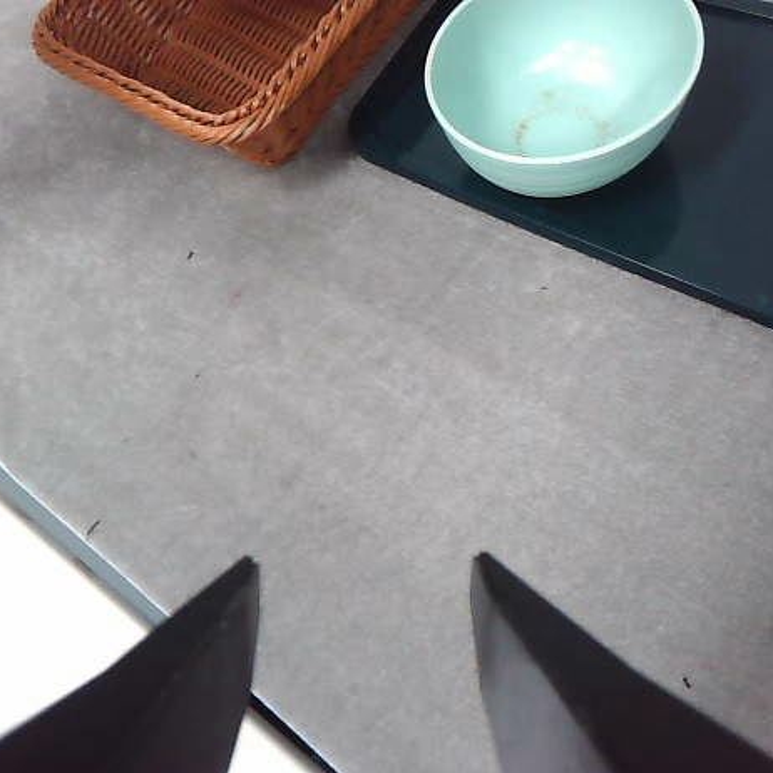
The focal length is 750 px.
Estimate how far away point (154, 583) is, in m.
0.35
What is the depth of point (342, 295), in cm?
39.0
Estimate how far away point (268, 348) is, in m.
0.39
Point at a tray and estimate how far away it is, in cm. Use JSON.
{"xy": [765, 184], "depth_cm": 34.8}
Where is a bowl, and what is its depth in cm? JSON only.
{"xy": [564, 92], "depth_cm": 39.0}
